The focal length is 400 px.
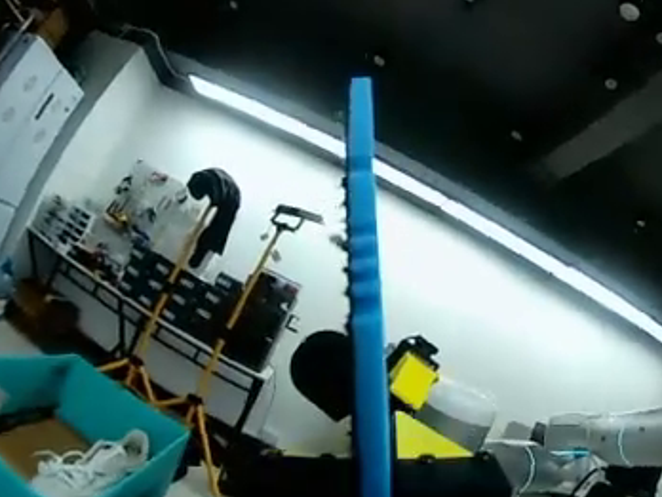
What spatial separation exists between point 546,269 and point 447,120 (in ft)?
5.107

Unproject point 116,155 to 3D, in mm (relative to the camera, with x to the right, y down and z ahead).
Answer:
(-2106, -924, 3453)

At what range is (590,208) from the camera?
315.6cm

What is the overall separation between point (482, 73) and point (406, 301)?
75.08 inches

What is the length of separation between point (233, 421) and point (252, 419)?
6.21 inches

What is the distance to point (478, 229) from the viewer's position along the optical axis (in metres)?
3.188

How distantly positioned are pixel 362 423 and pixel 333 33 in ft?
11.671

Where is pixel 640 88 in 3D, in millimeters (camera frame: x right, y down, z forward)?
(1669, -934, 1601)

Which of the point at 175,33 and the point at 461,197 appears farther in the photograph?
the point at 175,33

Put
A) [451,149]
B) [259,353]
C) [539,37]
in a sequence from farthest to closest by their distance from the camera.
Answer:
[451,149] > [259,353] > [539,37]

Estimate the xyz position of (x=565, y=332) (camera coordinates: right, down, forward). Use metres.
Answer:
(2.141, 0.754, 3.165)

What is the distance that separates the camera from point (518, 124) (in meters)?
2.919

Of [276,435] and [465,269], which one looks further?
[465,269]

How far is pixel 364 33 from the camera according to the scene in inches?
115.31

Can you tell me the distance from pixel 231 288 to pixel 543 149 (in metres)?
2.604

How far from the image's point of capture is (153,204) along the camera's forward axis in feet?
10.896

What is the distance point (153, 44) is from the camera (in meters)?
3.155

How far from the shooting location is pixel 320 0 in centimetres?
280.3

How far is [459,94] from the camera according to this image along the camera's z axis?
3.020 metres

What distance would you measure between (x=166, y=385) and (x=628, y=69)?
393.8 cm

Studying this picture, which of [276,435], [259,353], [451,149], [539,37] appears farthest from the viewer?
[451,149]

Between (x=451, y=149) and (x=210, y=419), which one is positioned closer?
(x=210, y=419)

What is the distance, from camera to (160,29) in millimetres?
3261
